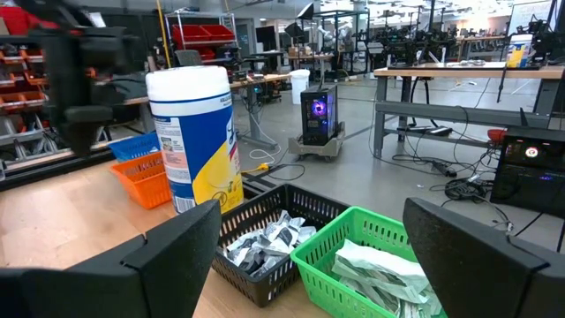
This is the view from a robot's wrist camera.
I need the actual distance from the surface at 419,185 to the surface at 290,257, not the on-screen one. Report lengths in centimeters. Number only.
222

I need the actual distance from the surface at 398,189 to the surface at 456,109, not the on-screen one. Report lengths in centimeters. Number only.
75

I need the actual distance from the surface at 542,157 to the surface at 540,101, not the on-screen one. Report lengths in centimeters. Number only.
44

